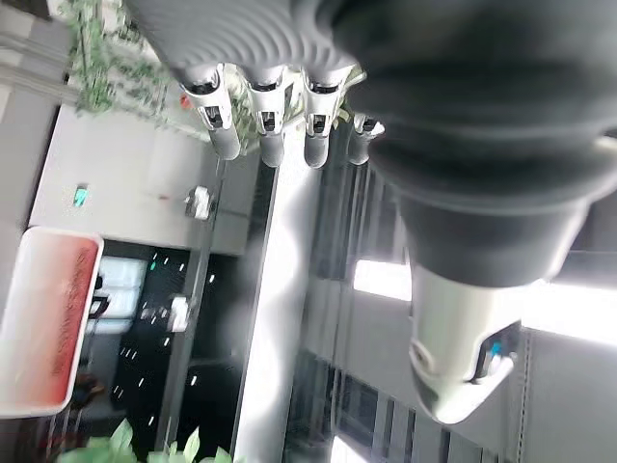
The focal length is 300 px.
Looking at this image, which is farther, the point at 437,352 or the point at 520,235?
the point at 437,352

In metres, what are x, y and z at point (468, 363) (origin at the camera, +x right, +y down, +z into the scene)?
(0.042, 0.032, 0.084)

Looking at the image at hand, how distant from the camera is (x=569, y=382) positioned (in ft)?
4.535

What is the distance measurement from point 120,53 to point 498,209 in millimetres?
1539

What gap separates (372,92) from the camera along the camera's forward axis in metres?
0.064

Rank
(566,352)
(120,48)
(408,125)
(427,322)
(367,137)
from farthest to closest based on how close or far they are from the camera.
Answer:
(566,352), (120,48), (367,137), (427,322), (408,125)

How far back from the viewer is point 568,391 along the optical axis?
4.517 feet

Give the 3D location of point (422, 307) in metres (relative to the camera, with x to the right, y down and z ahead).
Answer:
(0.030, 0.016, 0.084)

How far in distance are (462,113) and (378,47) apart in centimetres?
2.0

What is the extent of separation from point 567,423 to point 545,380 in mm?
188

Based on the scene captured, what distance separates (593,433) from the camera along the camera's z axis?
4.204 feet

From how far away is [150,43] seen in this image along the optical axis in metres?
0.080

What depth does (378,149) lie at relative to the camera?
0.073 metres

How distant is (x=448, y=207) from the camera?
0.063m

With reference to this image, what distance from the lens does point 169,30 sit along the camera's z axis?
0.237 feet

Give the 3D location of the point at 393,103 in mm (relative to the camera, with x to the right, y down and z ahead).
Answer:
(16, -29, 61)

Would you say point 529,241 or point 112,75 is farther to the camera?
point 112,75

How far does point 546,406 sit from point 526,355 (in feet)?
0.764

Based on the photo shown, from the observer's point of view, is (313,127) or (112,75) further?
(112,75)

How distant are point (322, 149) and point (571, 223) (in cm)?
13.5

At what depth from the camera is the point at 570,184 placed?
54mm

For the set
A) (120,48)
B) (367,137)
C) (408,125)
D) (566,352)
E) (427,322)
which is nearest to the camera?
(408,125)
